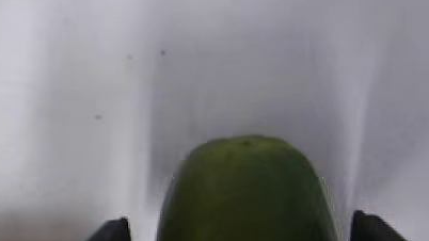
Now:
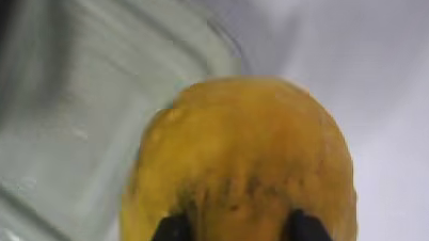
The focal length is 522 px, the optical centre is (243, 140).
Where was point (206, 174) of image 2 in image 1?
moved
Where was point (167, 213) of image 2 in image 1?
moved
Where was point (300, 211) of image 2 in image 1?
moved
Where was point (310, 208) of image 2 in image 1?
moved
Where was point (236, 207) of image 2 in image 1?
moved
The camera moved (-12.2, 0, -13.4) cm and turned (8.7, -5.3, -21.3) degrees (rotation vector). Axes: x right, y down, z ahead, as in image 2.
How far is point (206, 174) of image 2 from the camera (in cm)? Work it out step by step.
Same point in image 1: it moved, so can't triangulate
Depth ~ 11.4 cm
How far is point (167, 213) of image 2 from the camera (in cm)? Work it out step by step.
Same point in image 1: it moved, so can't triangulate
Depth ~ 12.0 cm
